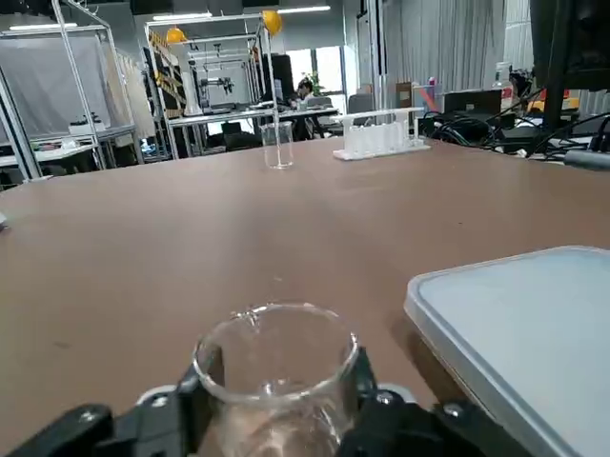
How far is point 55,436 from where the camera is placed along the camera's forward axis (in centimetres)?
9.1

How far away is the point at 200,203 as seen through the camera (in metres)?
0.634

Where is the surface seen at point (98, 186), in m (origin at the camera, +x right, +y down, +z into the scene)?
(-0.517, -0.110, 0.913)

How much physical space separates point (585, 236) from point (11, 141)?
1.409 meters

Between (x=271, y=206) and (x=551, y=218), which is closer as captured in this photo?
(x=551, y=218)

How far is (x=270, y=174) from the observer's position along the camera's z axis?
0.807m

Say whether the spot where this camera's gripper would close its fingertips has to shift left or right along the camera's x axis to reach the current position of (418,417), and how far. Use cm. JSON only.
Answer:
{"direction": "right", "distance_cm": 4.1}

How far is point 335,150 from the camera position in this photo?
3.388 feet

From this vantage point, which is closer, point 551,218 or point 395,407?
point 395,407

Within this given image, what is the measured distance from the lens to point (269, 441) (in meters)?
0.117

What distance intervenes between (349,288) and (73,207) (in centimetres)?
64.5

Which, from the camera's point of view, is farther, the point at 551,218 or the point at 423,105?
the point at 423,105

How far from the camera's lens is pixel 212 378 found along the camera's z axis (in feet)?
0.431

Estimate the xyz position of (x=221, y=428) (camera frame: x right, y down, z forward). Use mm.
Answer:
(-28, 66, 122)

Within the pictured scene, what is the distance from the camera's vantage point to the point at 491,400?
0.500 feet

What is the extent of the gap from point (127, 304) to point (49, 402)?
11.1cm

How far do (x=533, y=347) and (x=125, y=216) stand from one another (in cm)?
59.9

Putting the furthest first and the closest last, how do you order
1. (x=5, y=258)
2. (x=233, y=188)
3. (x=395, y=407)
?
(x=233, y=188) → (x=5, y=258) → (x=395, y=407)

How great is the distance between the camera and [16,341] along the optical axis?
282 millimetres

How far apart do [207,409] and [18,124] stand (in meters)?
1.345

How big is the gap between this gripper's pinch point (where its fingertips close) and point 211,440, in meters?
0.066

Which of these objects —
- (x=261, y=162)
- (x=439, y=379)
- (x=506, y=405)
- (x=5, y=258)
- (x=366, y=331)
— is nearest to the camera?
(x=506, y=405)

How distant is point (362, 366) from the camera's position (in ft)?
0.422

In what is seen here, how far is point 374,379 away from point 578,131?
106.9 centimetres

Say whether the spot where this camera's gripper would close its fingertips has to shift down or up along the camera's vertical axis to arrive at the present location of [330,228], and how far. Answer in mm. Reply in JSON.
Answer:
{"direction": "up", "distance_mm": 57}

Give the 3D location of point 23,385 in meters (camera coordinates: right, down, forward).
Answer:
(-0.180, 0.099, 0.234)

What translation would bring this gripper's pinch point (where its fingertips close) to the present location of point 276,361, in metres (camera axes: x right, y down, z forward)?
(-0.004, 0.002, 0.003)
